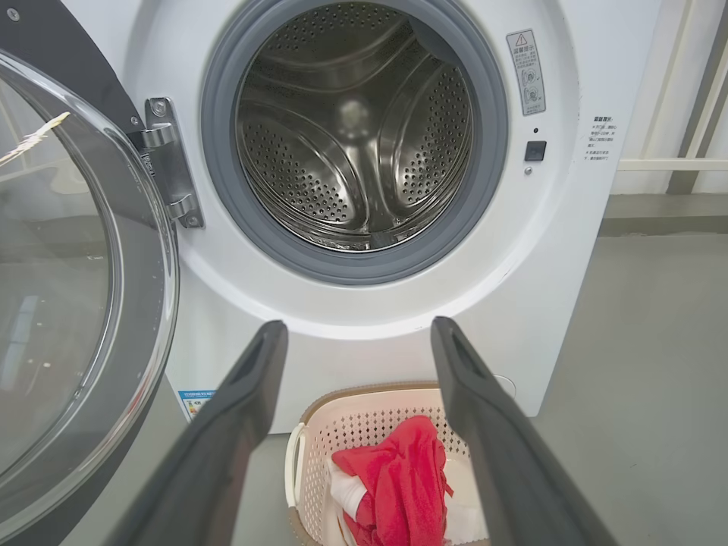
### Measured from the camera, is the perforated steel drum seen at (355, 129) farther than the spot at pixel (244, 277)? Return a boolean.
True

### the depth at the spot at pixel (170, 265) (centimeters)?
Roughly 29.0 cm

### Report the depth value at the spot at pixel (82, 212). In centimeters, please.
Roughly 29.2 cm

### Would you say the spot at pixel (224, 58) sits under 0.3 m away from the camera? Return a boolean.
False

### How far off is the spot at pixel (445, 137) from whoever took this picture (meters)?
Roughly 0.763 m

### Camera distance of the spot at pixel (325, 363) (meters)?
Roughly 0.546 m

